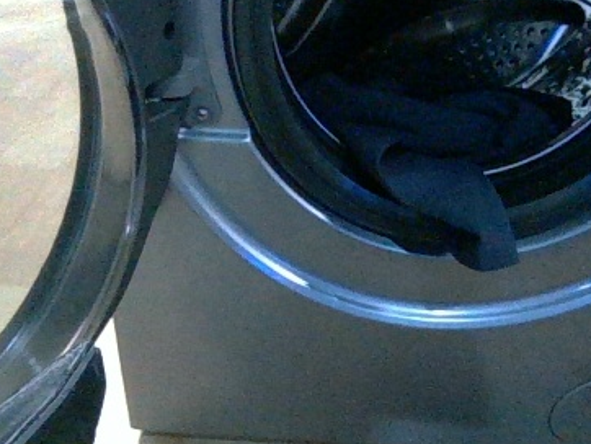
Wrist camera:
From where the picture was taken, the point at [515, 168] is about 587 mm away.
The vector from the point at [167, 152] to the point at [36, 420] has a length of 400 mm.
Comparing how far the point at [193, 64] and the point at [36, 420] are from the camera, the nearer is the point at [36, 420].
